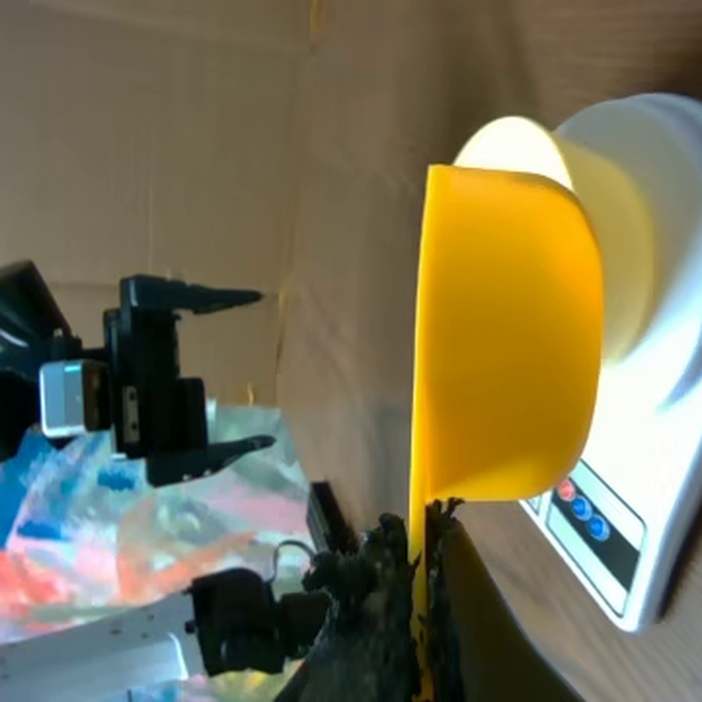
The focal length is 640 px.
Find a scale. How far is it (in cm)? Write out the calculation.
Position in the image: (613, 517)
Edges: (602, 104), (686, 536)
Span in pixels = sqrt((686 - 602)^2 + (536 - 104)^2) = 440 px
Real span: about 18.3 cm
Distance = focal length * real span / span in pixels = 640 * 18.3 / 440 = 26.6 cm
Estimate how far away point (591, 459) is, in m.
0.295
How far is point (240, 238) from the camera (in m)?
1.008
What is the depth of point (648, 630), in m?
0.288
